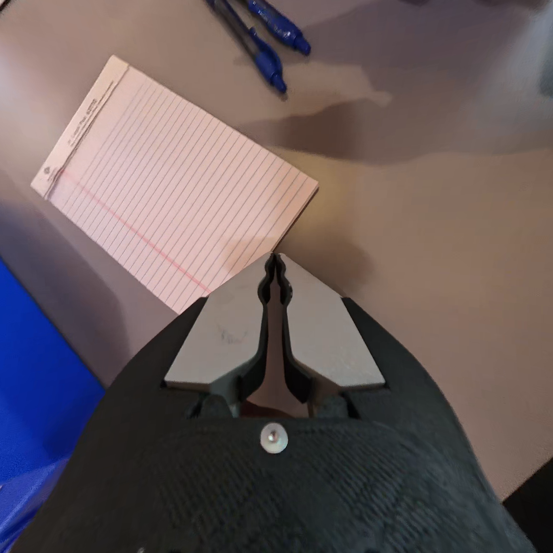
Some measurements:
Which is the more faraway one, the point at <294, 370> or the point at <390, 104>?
The point at <390, 104> is deeper.
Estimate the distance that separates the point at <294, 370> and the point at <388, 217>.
Looks like 11.7 centimeters.
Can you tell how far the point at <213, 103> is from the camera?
Estimated at 17.3 centimeters.
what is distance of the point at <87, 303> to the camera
I'd say 18.3 centimeters.
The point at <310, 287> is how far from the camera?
Approximately 10.2 centimeters.
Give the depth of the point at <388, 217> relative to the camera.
Roughly 14.4 centimeters from the viewpoint.
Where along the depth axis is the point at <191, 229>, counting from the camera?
The camera is 17.0 centimeters from the point at <191, 229>.
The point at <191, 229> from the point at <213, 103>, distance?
The distance is about 9.6 centimeters.
